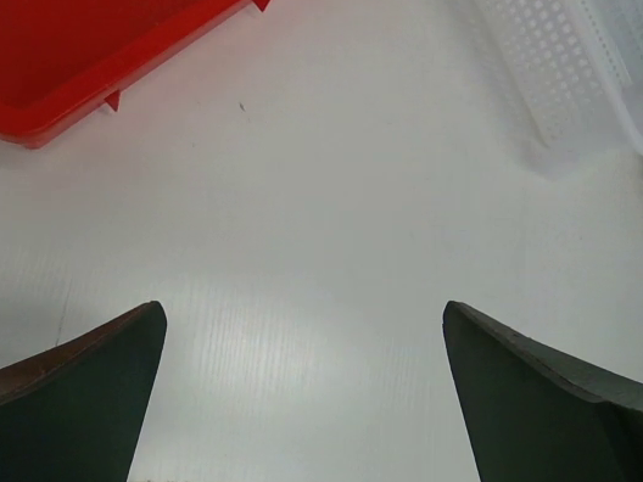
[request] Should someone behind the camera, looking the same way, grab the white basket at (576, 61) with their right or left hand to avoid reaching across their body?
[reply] right
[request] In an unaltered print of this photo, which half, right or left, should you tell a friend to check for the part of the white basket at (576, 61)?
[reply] right
